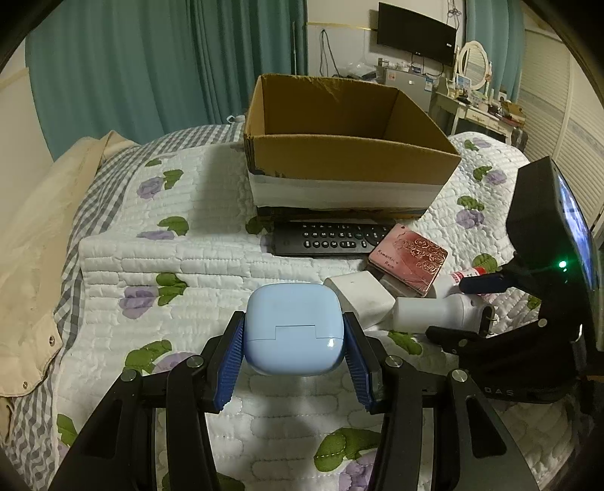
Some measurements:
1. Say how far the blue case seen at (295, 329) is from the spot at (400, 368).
4.7 cm.
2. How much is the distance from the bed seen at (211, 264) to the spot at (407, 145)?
20.2 cm.
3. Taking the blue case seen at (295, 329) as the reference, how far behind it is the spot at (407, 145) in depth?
7.1 cm.
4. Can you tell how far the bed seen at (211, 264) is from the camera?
19.6 cm.
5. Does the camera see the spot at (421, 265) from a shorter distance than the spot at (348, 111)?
Yes.
